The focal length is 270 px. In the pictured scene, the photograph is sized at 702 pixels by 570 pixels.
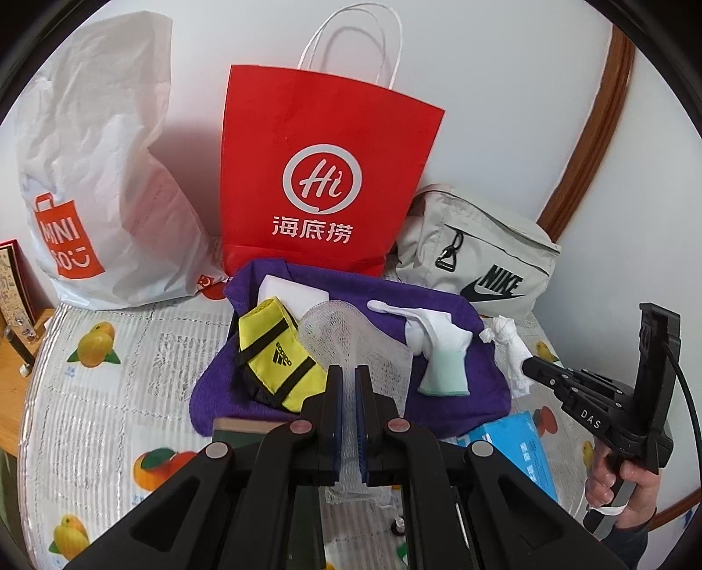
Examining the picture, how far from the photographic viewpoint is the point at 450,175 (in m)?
0.429

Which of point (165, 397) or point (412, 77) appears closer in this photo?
point (165, 397)

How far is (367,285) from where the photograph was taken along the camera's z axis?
369 millimetres

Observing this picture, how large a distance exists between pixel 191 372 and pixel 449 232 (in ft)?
1.275

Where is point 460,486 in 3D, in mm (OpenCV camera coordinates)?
(34, 55, 62)

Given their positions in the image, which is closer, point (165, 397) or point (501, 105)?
point (165, 397)

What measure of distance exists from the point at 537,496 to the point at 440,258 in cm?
37.1

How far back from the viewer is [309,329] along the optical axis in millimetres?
142

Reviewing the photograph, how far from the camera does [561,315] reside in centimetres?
54.1

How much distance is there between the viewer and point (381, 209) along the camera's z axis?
306 mm

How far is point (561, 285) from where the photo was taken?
541 millimetres

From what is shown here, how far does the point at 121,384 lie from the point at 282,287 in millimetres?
216

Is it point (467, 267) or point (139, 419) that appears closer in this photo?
point (139, 419)

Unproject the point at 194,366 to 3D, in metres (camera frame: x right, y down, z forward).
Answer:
(-0.163, 0.067, 0.252)

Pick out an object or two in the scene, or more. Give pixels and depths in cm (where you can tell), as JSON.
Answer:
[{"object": "white Miniso plastic bag", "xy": [101, 189]}, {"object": "red Haidilao paper bag", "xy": [325, 176], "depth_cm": 26.4}, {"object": "knotted white cloth", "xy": [516, 354], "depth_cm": 22.7}, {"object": "grey Nike bag", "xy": [483, 259], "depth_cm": 37.6}, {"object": "white sponge block", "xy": [292, 292], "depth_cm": 29.3}, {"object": "purple towel", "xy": [439, 307]}]

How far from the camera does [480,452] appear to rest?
62 millimetres

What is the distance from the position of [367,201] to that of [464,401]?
27.4 centimetres

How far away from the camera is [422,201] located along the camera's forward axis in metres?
0.382
